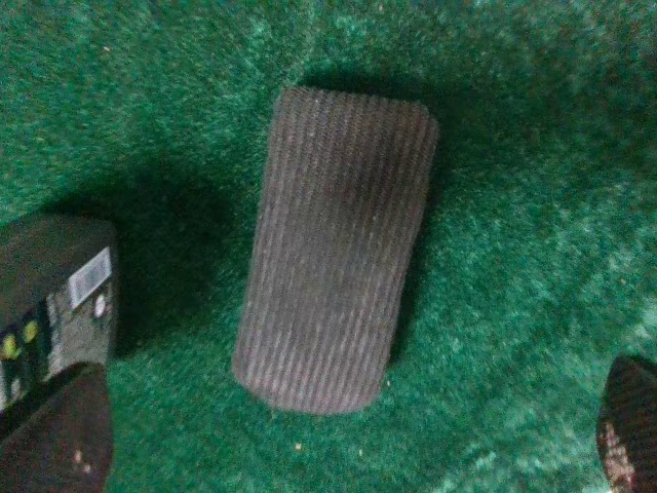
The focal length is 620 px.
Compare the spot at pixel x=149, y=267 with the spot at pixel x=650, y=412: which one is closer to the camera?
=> the spot at pixel x=650, y=412
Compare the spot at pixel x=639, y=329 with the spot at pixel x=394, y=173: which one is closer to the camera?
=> the spot at pixel x=394, y=173
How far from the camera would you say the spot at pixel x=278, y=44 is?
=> 217mm
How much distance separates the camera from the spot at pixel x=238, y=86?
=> 221mm
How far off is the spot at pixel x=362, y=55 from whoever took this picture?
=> 216mm
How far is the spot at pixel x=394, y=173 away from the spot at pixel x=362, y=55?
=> 45mm
